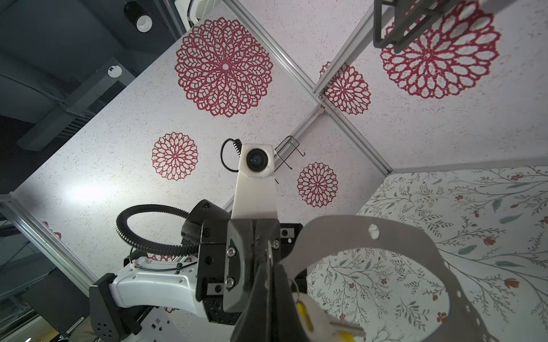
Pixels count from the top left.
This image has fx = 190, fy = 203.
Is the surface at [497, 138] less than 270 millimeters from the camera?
No.

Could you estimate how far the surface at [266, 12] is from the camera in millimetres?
685 millimeters.

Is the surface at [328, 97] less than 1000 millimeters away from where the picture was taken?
Yes.

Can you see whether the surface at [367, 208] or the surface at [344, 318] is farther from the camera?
The surface at [367, 208].

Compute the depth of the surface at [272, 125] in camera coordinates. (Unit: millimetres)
768 millimeters.

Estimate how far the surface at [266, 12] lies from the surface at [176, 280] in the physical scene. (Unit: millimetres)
793 millimeters.

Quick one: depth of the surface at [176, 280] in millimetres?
283 millimeters.

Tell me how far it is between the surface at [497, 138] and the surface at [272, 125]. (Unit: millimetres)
613 millimeters.

